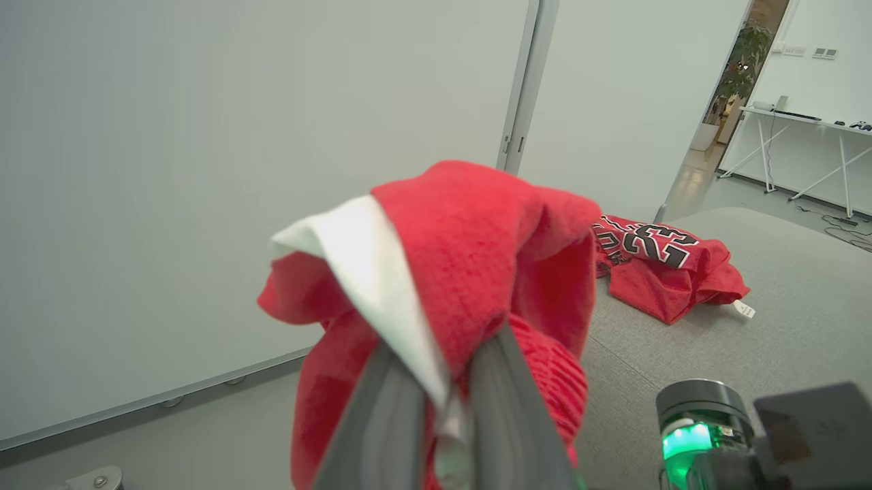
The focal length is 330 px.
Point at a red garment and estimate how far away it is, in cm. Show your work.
Pixel: (670, 269)
Opposite edges: (654, 316), (679, 229)
Apparent size = √((679 - 654)² + (316 - 229)²) = 91 px
True size ≈ 12.6 cm
Depth = focal length × true size / apparent size = 330 × 12.6 / 91 = 45.7 cm
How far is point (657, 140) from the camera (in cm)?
109.7
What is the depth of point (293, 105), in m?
0.462
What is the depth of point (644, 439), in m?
0.356
